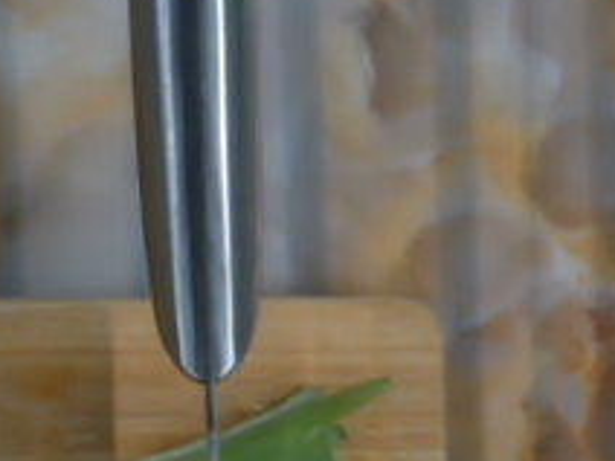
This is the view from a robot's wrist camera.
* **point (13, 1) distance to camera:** 13.6 in
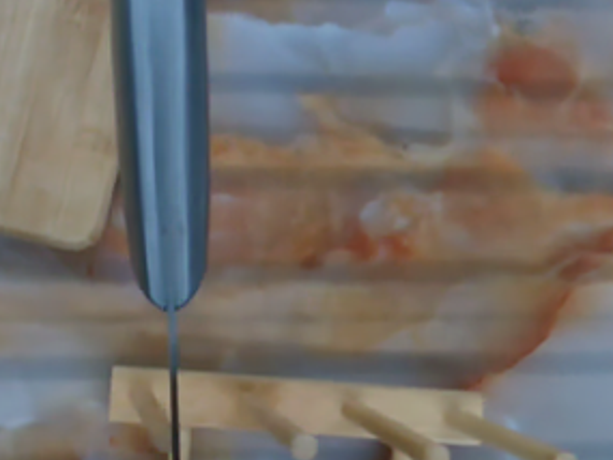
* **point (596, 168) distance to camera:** 17.8 in
